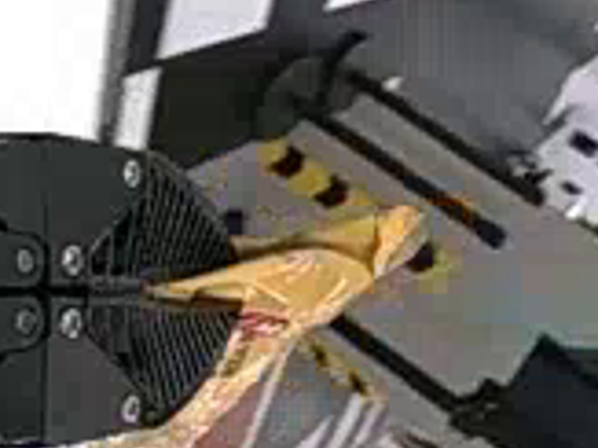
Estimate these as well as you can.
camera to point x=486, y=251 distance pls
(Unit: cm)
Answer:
276.2 centimetres.
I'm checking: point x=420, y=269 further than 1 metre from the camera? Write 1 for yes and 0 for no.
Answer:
1
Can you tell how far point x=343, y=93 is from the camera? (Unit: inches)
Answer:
121.1 inches.
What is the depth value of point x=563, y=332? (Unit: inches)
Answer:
99.4 inches.
